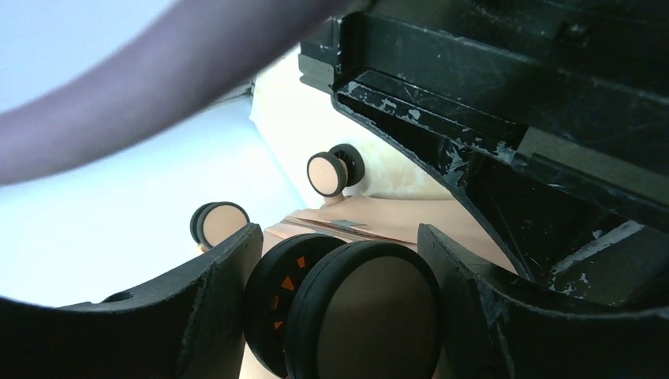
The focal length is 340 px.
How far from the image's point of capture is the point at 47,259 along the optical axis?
461mm

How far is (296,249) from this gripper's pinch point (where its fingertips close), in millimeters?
49

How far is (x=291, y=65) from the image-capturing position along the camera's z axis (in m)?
0.45

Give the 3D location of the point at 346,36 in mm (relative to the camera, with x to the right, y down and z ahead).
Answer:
(1, -27, 60)

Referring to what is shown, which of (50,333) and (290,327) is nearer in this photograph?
(50,333)

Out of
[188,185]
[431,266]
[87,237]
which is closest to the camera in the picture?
[431,266]

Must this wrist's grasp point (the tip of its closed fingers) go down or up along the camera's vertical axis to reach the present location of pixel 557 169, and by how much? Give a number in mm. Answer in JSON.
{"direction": "up", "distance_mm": 23}

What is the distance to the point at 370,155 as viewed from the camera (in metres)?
0.39

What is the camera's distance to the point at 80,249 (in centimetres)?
47.7

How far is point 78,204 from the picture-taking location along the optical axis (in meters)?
0.50

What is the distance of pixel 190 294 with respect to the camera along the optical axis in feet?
0.26

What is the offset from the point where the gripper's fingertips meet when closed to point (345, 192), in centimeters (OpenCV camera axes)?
(0.6, -1.6, 30.7)

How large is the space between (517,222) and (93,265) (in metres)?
0.56

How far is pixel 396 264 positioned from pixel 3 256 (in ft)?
1.93

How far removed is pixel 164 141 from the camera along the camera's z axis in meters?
0.58

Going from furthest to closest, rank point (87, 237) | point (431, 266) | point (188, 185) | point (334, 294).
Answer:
point (188, 185) > point (87, 237) > point (431, 266) > point (334, 294)

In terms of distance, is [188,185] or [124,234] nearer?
[124,234]

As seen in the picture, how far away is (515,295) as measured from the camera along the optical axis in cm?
7.4

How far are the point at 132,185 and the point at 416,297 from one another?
55.9 cm

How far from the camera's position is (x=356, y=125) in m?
0.39

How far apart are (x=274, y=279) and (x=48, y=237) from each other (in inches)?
21.28

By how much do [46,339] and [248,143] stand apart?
0.61 metres

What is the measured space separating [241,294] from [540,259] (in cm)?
9.7

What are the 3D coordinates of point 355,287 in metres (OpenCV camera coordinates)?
(0.004, 0.025, 0.088)

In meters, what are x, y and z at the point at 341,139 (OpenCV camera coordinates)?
(0.001, -0.062, 0.425)

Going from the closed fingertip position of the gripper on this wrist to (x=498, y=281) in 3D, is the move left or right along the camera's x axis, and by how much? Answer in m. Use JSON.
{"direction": "right", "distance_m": 0.040}

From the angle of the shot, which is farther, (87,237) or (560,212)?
(87,237)
